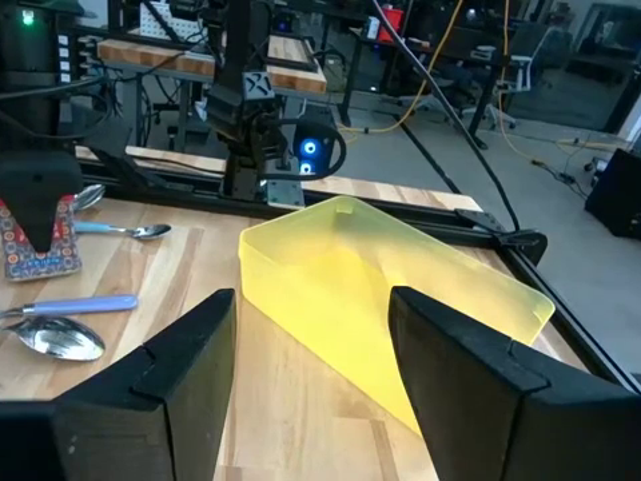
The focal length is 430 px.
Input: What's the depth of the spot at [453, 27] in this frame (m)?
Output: about 3.896 m
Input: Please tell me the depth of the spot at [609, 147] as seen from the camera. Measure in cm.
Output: about 486.7 cm
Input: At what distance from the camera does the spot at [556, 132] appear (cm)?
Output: about 510.5 cm
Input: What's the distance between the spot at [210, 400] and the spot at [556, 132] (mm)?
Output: about 5813 mm
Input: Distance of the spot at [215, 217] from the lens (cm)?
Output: about 56.1 cm
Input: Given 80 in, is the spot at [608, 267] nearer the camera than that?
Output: no
